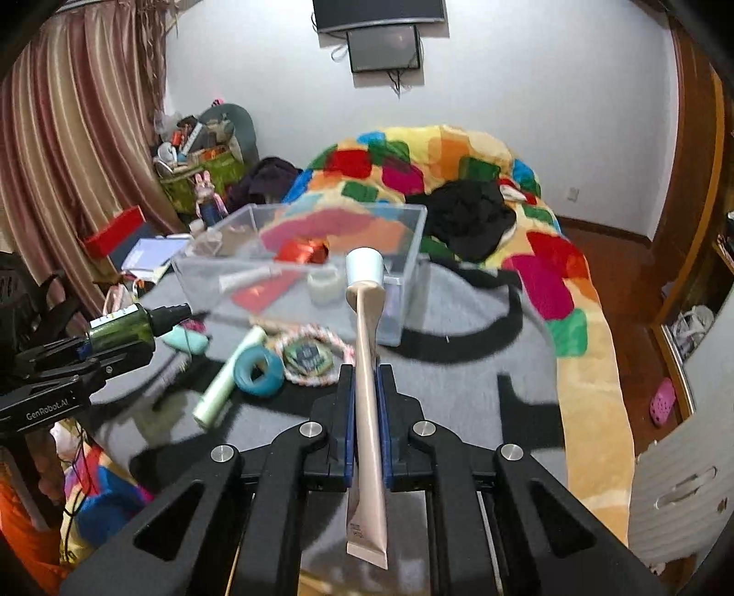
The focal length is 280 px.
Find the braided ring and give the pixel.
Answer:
(316, 352)

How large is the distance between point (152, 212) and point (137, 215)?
2.471 feet

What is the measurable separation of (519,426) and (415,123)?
1760 millimetres

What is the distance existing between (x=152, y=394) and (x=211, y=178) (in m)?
1.713

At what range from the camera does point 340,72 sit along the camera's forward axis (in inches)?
50.66

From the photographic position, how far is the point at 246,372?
0.208 meters

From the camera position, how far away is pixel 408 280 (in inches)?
8.05

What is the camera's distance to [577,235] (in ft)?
4.877

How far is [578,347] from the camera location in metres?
0.367

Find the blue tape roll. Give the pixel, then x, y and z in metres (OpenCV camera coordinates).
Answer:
(258, 369), at (-0.085, 0.054, 0.222)

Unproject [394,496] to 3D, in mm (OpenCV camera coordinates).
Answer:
(21, 118, 144)

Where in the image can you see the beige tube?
[367,389]

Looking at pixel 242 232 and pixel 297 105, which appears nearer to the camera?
pixel 242 232

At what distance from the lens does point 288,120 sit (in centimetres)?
155.5

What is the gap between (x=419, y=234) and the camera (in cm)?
25.4

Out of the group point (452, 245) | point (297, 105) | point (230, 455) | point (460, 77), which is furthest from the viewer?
point (297, 105)

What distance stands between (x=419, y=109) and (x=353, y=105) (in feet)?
1.309

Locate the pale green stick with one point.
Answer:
(228, 376)

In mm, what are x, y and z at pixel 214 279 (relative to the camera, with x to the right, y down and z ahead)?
(-149, -26, 262)

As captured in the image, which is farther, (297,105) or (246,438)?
(297,105)

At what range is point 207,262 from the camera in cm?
24.9
